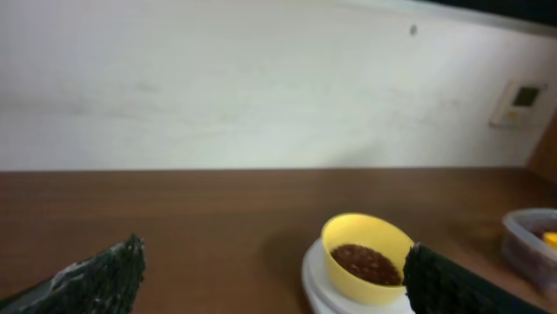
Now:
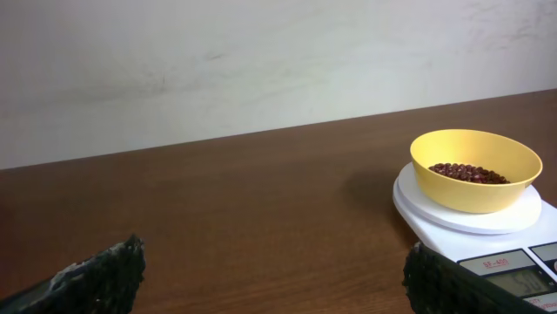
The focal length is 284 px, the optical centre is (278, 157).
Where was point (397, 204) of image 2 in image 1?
[303, 280]
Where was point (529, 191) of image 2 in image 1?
hidden
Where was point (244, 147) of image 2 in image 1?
[166, 187]
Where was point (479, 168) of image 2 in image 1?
[379, 254]
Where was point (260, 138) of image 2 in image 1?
[186, 177]
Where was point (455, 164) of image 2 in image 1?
[361, 246]
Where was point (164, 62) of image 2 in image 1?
[90, 82]
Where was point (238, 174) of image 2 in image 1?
[153, 221]
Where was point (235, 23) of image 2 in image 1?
[178, 61]
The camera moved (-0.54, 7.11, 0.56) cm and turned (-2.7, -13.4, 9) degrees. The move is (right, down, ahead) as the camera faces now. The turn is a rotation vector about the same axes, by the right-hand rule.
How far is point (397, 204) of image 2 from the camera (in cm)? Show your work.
Match in image 1: (303, 280)
Lens distortion: small
Without the rotation = (303, 280) rotated by (2.7, 13.4, -9) degrees = (390, 260)
Shift in y = 260 - 204 = 56 px
Pixels from centre = 260 - 157 = 103 px
Depth = (focal length × move down - pixels from centre × move ahead) / shift = (284 × 7.11 - 103 × 0.56) / 56 = (2019.24 - 57.68) / 56 = 1961.56 / 56 = 35.0 cm
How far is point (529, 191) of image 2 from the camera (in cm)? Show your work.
Match in image 1: hidden, so can't triangulate
Depth by eye ≈ 31.1 cm
